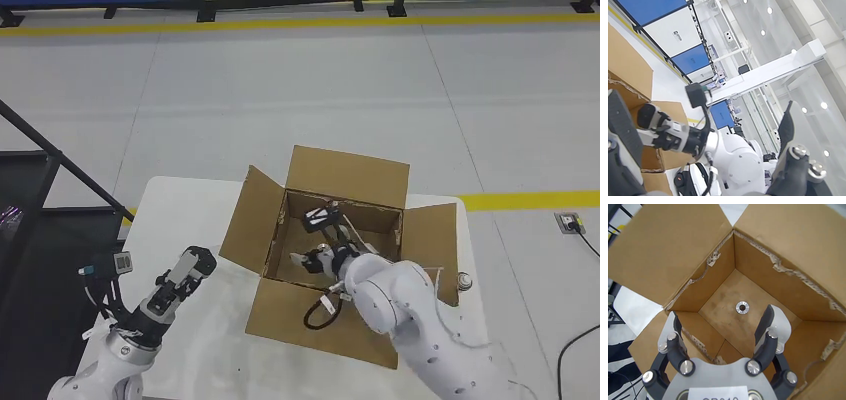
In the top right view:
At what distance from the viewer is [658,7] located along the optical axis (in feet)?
8.665

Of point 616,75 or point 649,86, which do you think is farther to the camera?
point 649,86

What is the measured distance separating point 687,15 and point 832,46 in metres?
7.078

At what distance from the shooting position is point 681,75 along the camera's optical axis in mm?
5554

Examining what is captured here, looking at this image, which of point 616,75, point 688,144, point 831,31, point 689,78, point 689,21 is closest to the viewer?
point 688,144

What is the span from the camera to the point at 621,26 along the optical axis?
2.326m

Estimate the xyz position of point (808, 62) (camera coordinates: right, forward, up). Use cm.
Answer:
(360.0, 801.1, 157.2)

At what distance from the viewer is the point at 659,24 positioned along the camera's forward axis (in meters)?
3.025

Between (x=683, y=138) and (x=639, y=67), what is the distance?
318 mm

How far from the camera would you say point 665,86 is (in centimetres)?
343.9

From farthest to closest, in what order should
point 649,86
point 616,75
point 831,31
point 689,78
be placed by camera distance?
point 831,31 > point 689,78 > point 649,86 > point 616,75

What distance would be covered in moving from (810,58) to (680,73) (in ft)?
18.847

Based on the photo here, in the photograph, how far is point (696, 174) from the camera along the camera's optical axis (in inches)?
87.41

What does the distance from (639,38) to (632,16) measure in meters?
0.449

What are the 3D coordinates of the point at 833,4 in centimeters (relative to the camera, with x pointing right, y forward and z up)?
(477.8, 795.0, 424.2)

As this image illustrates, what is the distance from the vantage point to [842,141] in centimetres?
891.4

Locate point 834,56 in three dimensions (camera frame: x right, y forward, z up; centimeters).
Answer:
(459.1, 772.0, 178.4)

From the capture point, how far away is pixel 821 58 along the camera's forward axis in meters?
8.044

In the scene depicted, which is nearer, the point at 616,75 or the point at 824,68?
the point at 616,75

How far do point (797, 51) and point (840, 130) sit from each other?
446.4 cm

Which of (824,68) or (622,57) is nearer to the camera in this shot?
(622,57)

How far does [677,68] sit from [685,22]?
1882 mm

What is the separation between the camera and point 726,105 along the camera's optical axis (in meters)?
8.482
